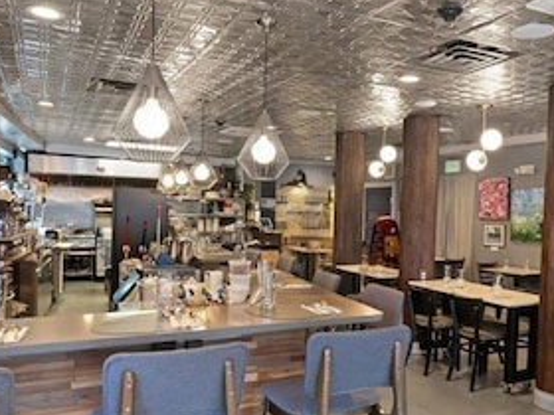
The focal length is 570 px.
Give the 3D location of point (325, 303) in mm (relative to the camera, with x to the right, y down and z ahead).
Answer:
(275, 523, 3059)

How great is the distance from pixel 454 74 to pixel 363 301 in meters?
2.15

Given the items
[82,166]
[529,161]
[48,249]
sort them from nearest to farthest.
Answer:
[529,161]
[48,249]
[82,166]

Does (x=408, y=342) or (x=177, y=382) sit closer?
(x=177, y=382)

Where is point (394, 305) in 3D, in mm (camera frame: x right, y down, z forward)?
(696, 573, 3238)

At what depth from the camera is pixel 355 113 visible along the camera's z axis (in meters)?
6.60

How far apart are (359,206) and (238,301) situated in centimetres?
521

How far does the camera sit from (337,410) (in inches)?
89.6

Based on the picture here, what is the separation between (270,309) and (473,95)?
3.55m

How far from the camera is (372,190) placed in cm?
1127

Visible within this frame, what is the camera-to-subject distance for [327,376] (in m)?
2.08

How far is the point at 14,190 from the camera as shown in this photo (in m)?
8.24

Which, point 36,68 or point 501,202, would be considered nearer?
point 36,68

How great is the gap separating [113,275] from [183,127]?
642cm

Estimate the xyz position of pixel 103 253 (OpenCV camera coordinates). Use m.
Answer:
(-3.42, 0.98, 12.15)

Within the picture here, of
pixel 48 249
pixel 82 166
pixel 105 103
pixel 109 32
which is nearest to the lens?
pixel 109 32

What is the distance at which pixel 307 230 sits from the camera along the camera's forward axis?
39.9 feet

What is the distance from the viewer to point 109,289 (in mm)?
9690

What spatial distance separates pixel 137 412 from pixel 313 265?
8.21 meters

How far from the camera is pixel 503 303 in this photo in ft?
16.1

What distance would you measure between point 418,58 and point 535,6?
127cm

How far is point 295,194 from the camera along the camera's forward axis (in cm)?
1216

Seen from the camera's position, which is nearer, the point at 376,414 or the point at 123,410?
the point at 123,410
